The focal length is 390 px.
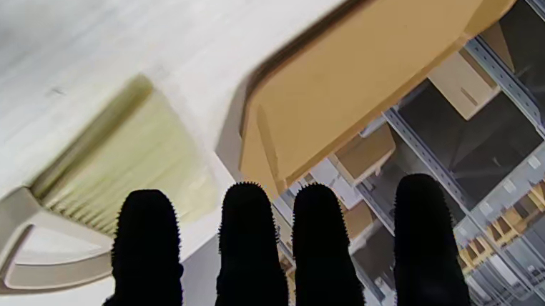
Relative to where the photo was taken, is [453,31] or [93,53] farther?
[453,31]

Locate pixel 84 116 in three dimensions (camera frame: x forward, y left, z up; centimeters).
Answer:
(17.1, 8.1, 1.5)

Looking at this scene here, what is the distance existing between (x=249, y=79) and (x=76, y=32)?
111mm

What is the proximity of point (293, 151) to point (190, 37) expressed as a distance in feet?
0.70

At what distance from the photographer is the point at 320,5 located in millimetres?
232

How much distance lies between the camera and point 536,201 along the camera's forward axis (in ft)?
1.88

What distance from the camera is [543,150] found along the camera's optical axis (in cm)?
58.1

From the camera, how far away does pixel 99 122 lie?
0.586 feet

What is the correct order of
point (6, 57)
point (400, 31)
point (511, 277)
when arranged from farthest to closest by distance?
1. point (511, 277)
2. point (400, 31)
3. point (6, 57)

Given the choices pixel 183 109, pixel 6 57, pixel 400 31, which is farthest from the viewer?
pixel 400 31

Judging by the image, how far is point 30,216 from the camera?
0.17 metres

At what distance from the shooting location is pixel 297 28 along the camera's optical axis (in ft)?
0.76

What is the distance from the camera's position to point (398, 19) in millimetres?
314

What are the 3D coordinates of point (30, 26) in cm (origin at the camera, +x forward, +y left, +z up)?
(13.0, 7.8, 4.1)

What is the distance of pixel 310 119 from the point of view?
34.4 centimetres

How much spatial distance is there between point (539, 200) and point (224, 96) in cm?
55.3

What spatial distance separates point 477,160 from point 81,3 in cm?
60.6

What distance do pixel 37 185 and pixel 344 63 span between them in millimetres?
225

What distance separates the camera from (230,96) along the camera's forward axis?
236 mm

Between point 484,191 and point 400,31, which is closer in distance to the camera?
point 400,31

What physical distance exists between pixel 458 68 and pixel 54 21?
622 millimetres

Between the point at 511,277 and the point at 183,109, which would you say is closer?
the point at 183,109

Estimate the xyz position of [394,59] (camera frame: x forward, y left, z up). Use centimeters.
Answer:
(37.7, -11.4, 8.6)
